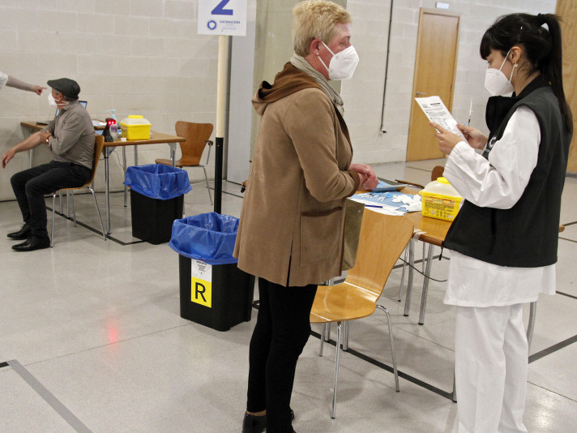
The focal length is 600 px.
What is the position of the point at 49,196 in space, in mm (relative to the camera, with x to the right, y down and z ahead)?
(-2445, -203, 6051)

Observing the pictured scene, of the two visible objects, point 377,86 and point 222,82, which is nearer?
point 222,82

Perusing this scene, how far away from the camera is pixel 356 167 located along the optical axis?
2053 mm

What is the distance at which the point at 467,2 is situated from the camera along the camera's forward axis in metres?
9.56

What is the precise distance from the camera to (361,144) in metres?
8.62

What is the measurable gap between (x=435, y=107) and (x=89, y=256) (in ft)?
9.61

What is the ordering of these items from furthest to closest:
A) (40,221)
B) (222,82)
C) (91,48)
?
(91,48) → (40,221) → (222,82)

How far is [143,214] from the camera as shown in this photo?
15.3 feet

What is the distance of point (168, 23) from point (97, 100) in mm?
1142

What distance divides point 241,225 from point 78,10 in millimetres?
4549

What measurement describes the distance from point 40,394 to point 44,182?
7.40 feet

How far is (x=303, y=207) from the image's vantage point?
1925mm

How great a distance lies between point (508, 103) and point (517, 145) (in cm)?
23

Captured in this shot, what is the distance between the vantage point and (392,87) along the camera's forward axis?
883 centimetres

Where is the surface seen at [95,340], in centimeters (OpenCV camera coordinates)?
(-99, 63, 305)

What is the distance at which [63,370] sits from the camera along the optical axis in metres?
2.73

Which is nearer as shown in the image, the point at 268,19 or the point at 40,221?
the point at 40,221

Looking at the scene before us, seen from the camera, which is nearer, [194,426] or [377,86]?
[194,426]

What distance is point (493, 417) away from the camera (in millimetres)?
2083

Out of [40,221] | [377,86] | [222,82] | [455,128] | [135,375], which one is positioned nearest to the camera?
[455,128]

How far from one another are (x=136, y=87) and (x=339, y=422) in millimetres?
4747

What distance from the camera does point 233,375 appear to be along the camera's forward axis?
2.79 metres

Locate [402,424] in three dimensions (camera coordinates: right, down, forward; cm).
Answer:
(46, 85, 250)
